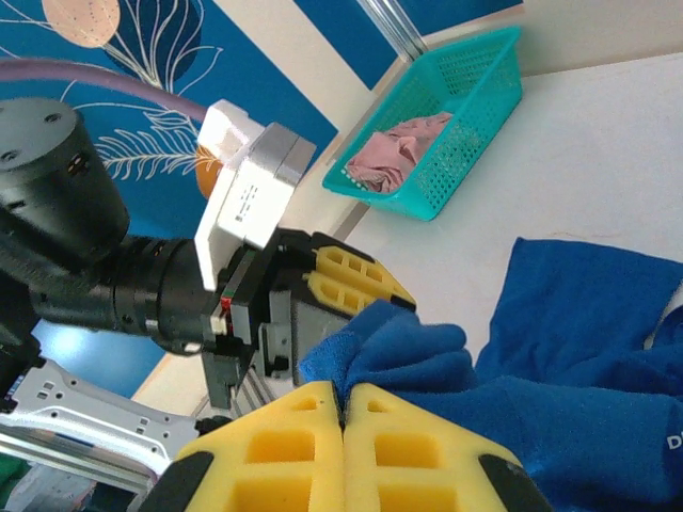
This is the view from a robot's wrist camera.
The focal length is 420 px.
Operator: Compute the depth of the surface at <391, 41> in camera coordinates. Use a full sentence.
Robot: The surface at <391, 41> is at a depth of 84.7 centimetres.
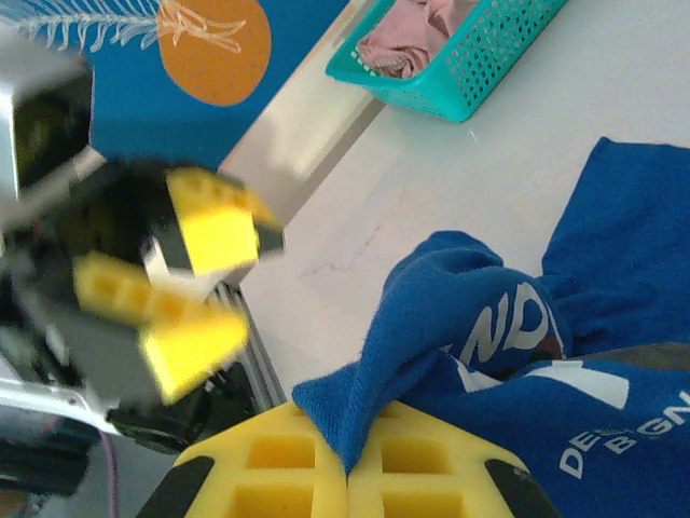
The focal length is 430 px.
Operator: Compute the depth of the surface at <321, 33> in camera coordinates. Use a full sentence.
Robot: The surface at <321, 33> is at a depth of 64.6 centimetres.
